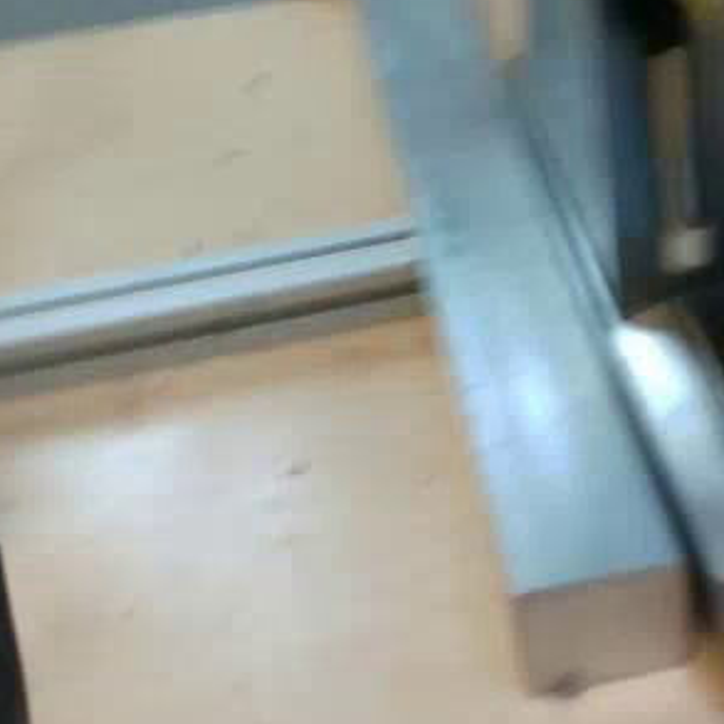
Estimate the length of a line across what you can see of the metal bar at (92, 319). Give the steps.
True size ≈ 3.3 cm
Endpoints: (85, 280), (101, 360)
Apparent size = √((101 - 85)² + (360 - 280)²) = 82 px
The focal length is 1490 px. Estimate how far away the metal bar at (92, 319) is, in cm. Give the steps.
Depth = focal length × true size / apparent size = 1490 × 3.3 / 82 = 60.0 cm
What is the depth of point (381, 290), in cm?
59.0
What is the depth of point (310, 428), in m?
0.556
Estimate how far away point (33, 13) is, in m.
1.374
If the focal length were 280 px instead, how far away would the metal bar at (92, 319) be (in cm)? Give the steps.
Depth = focal length × true size / apparent size = 280 × 3.3 / 82 = 11.3 cm
